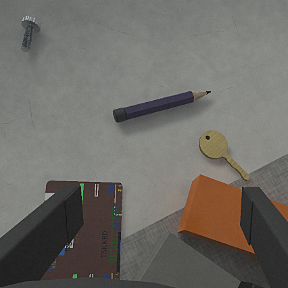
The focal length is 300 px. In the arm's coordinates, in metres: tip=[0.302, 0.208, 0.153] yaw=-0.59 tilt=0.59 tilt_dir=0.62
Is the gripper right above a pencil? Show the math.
Pencil: at (157, 105)
Spot straight below the gripper: (146, 219)
Error right in the image ≈ 0.003 m
Error up in the image ≈ 0.091 m
Image right, in the arm's axes = (cos(yaw), sin(yaw)) = (cos(-0.59), sin(-0.59)) = (0.831, -0.556)
Image up, in the arm's axes = (-sin(yaw), cos(yaw)) = (0.556, 0.831)
Move = error right × image right + error up × image up = 0.003 × (0.831, -0.556) + 0.091 × (0.556, 0.831) = (0.053, 0.074) m
Goal = tip + move = (0.302, 0.208) + (0.053, 0.074) = (0.355, 0.282) m
Length of the move = √(0.053² + 0.074²) = 0.091 m
Lined up (within 0.02 m)? 0.091 ≥ 0.02, so no
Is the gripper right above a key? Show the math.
Key: at (219, 150)
Spot straight below the gripper: (146, 219)
Error right in the image ≈ 0.058 m
Error up in the image ≈ 0.059 m
Image right, in the arm's axes = (cos(yaw), sin(yaw)) = (cos(-0.59), sin(-0.59)) = (0.831, -0.556)
Image up, in the arm's axes = (-sin(yaw), cos(yaw)) = (0.556, 0.831)
Move = error right × image right + error up × image up = 0.058 × (0.831, -0.556) + 0.059 × (0.556, 0.831) = (0.081, 0.017) m
Goal = tip + move = (0.302, 0.208) + (0.081, 0.017) = (0.383, 0.225) m
Length of the move = √(0.081² + 0.017²) = 0.083 m
Lined up (within 0.02 m)? 0.083 ≥ 0.02, so no
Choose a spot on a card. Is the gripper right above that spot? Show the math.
Card: at (94, 235)
Spot straight below the gripper: (146, 219)
Error right in the image ≈ -0.036 m
Error up in the image ≈ -0.012 m
Image right, in the arm's axes = (cos(yaw), sin(yaw)) = (cos(-0.59), sin(-0.59)) = (0.831, -0.556)
Image up, in the arm's axes = (-sin(yaw), cos(yaw)) = (0.556, 0.831)
Move = error right × image right + error up × image up = -0.036 × (0.831, -0.556) + (-0.012) × (0.556, 0.831) = (-0.037, 0.010) m
Goal = tip + move = (0.302, 0.208) + (-0.037, 0.010) = (0.265, 0.218) m
Length of the move = √((-0.037)² + 0.010²) = 0.038 m
Lined up (within 0.02 m)? 0.038 ≥ 0.02, so no
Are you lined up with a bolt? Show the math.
Bolt: at (29, 29)
Spot straight below the gripper: (146, 219)
Error right in the image ≈ -0.101 m
Error up in the image ≈ 0.145 m
Image right, in the arm's axes = (cos(yaw), sin(yaw)) = (cos(-0.59), sin(-0.59)) = (0.831, -0.556)
Image up, in the arm's axes = (-sin(yaw), cos(yaw)) = (0.556, 0.831)
Move = error right × image right + error up × image up = -0.101 × (0.831, -0.556) + 0.145 × (0.556, 0.831) = (-0.003, 0.177) m
Goal = tip + move = (0.302, 0.208) + (-0.003, 0.177) = (0.299, 0.385) m
Length of the move = √((-0.003)² + 0.177²) = 0.177 m
Lined up (within 0.02 m)? 0.177 ≥ 0.02, so no
